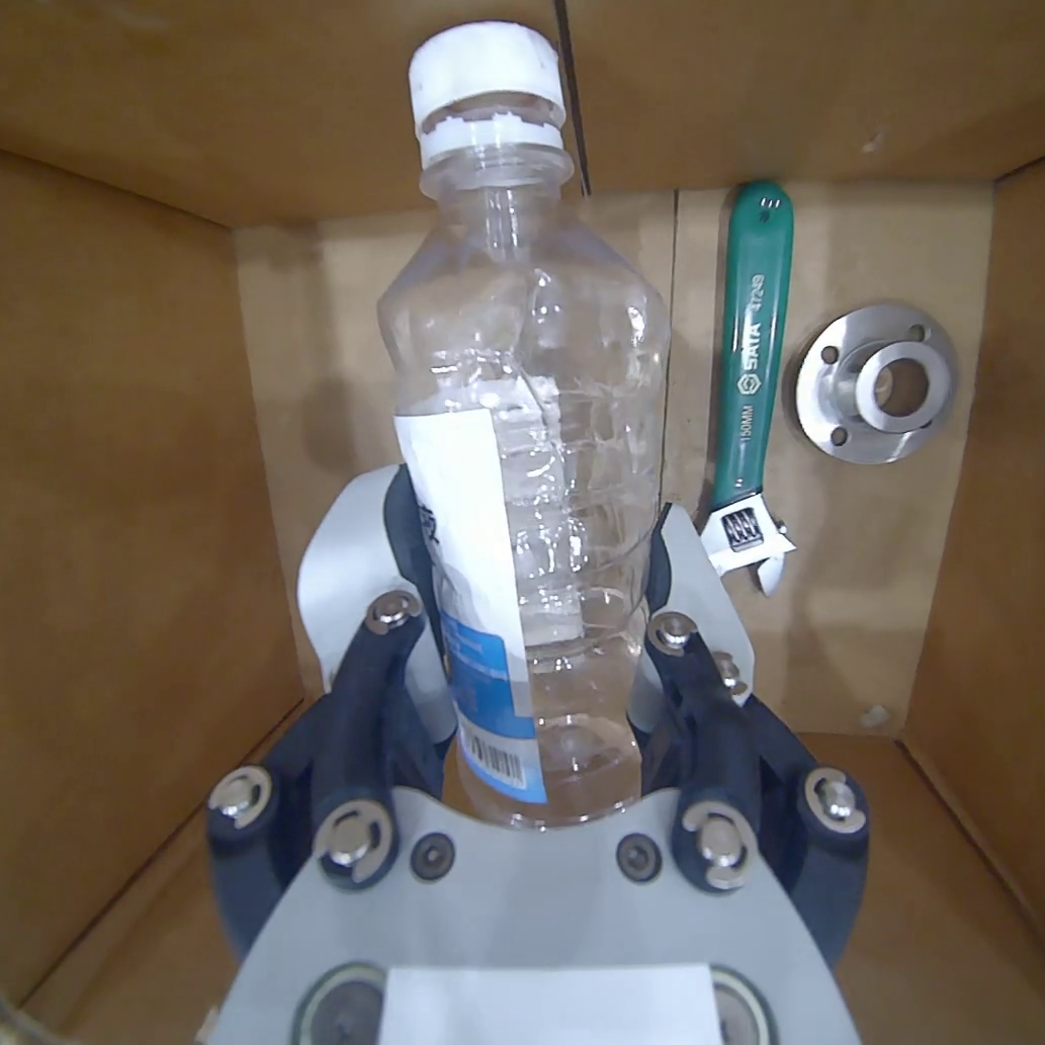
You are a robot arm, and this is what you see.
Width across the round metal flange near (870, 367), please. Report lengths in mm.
58 millimeters.
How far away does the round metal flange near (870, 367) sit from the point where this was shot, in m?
0.166 meters.
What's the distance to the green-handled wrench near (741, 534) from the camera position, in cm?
19.1 centimeters.
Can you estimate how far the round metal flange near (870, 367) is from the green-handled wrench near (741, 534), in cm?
7.4 centimeters.
